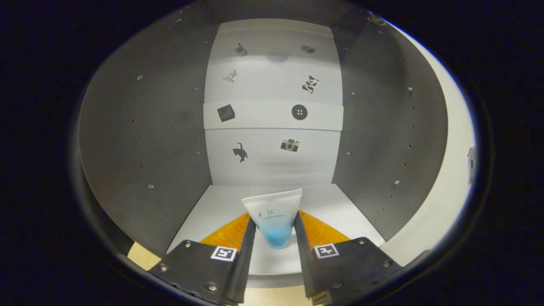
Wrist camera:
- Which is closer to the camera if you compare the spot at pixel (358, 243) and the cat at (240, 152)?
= spot at pixel (358, 243)
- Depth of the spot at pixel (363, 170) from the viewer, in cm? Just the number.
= 23.7
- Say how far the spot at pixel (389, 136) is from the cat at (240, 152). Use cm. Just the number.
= 31.4
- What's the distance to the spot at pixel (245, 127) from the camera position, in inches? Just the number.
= 12.3
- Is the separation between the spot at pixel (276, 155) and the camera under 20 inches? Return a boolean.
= true
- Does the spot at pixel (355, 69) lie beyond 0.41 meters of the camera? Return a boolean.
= false
